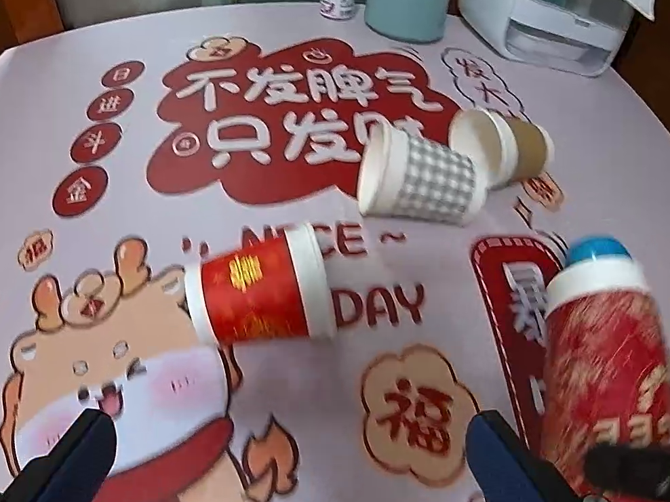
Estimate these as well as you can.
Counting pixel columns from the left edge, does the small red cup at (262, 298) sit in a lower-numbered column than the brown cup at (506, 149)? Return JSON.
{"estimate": "yes"}

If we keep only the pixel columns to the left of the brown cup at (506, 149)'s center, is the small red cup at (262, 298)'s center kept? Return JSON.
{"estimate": "yes"}

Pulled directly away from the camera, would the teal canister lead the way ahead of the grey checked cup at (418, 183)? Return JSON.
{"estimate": "yes"}

